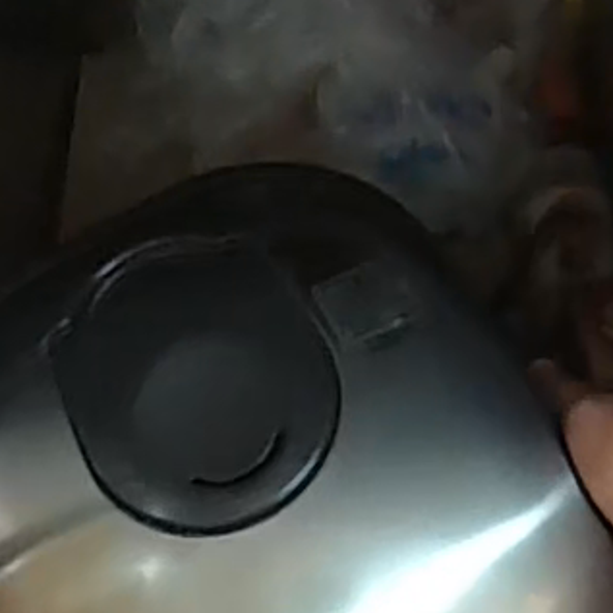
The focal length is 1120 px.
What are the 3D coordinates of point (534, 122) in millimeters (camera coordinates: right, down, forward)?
(162, -130, 788)

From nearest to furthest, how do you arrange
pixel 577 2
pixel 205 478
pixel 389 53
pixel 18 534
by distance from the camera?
pixel 205 478 < pixel 18 534 < pixel 389 53 < pixel 577 2

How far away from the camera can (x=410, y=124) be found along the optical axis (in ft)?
2.35

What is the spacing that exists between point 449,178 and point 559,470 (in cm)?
29.7

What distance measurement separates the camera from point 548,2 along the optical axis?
788 mm

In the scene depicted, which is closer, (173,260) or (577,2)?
(173,260)

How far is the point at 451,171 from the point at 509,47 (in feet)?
0.48

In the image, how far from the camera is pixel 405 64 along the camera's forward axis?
0.72 meters

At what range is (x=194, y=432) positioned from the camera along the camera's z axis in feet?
1.48

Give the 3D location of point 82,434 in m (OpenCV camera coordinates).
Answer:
(-0.090, 0.051, 0.457)

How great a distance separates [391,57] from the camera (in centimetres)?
72.4

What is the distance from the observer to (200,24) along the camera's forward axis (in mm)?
755

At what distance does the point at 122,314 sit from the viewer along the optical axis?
0.47 m

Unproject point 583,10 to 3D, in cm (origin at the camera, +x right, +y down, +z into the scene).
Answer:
(20.3, -21.7, 80.8)

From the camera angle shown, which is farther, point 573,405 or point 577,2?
point 577,2

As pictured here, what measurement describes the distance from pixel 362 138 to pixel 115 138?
191mm

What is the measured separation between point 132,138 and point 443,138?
0.795 feet

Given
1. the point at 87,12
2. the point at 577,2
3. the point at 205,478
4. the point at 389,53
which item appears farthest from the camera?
the point at 87,12

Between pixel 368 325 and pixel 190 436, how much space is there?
3.32 inches

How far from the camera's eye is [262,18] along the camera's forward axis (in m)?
0.74

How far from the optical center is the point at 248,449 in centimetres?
44.6
